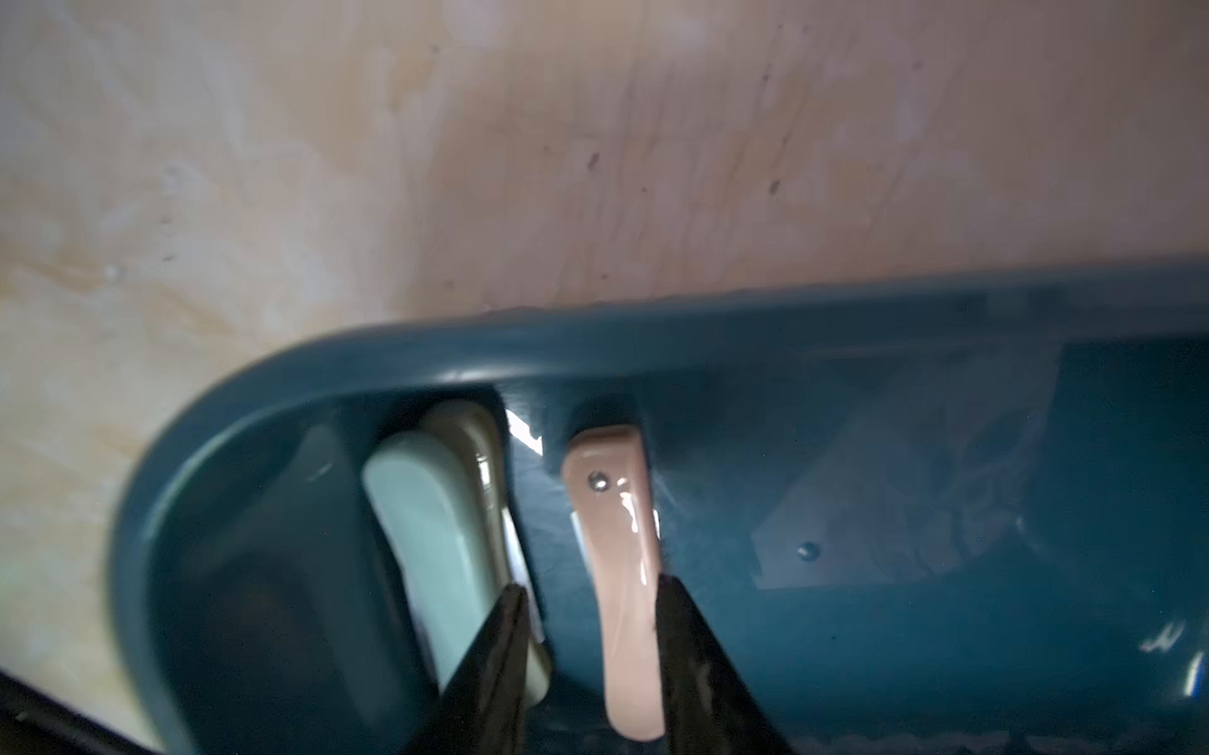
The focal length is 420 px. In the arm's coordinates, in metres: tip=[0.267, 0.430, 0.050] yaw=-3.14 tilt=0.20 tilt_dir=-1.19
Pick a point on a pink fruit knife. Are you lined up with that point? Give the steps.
Pink fruit knife: at (618, 555)
Spot straight below the gripper: (602, 559)
Offset right in the image: about 0.004 m
Offset up in the image: about 0.002 m
Image right, in the arm's axes = (cos(yaw), sin(yaw)) = (cos(-3.14), sin(-3.14)) = (-1.000, -0.002)
Image up, in the arm's axes = (-sin(yaw), cos(yaw)) = (0.002, -1.000)
Move = offset right * image right + offset up * image up = 0.004 * (-1.000, -0.002) + 0.002 * (0.002, -1.000) = (-0.004, -0.002) m
New position = tip + move = (0.267, 0.430) + (-0.004, -0.002) = (0.263, 0.428) m
Distance to move = sqrt((-0.004)^2 + (-0.002)^2) = 0.004 m
Lined up (within 0.02 m)? 0.004 < 0.02, so yes
